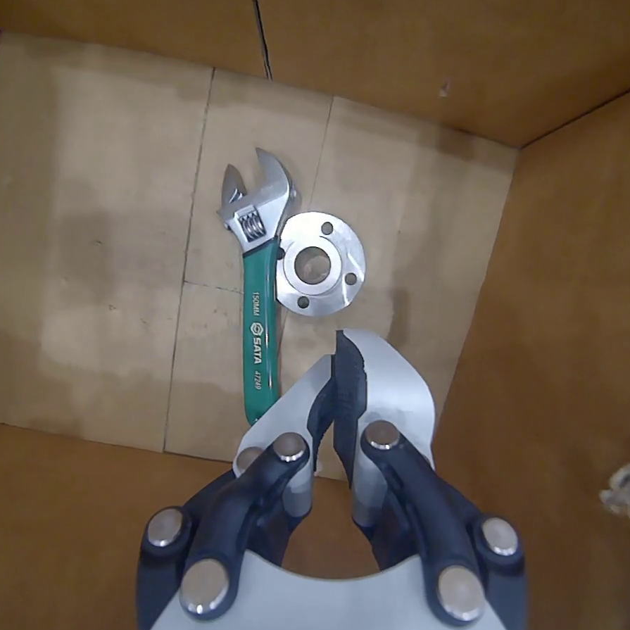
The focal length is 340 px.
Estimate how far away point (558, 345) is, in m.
0.14
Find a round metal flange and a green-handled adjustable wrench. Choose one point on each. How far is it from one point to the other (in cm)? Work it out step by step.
Round metal flange: pixel (307, 253), depth: about 17.7 cm
Green-handled adjustable wrench: pixel (257, 216), depth: about 17.1 cm
Offset in the image plane: about 3.0 cm
Depth offset = 17.7 - 17.1 = 0.6 cm
Straight-line distance = sqrt(offset in the image plane^2 + depth offset^2) = sqrt(3.0^2 + 0.6^2) = 3.1 cm
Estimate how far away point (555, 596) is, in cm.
11.4
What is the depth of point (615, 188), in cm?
11.7
